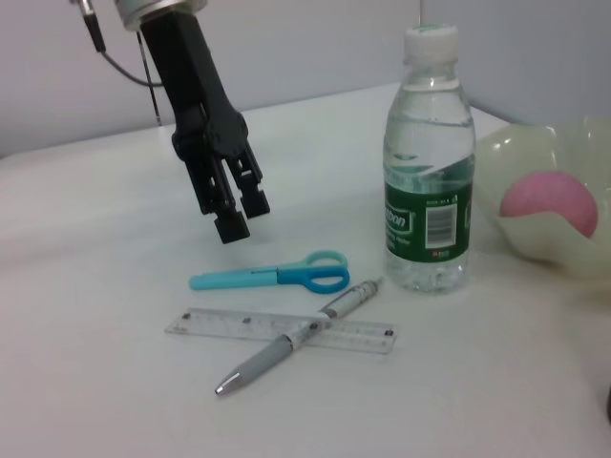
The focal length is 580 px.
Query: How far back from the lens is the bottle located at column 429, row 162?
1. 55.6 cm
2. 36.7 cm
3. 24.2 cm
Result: 2
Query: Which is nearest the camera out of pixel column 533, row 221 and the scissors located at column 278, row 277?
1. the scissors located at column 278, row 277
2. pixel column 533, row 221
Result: 2
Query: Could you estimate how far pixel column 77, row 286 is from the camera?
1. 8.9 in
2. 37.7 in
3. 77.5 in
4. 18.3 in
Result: 4
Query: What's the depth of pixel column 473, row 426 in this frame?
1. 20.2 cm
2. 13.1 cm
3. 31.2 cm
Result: 3
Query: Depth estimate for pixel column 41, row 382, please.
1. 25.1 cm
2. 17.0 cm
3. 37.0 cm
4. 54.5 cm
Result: 3
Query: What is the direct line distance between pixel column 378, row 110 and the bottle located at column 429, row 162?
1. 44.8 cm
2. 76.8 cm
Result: 1
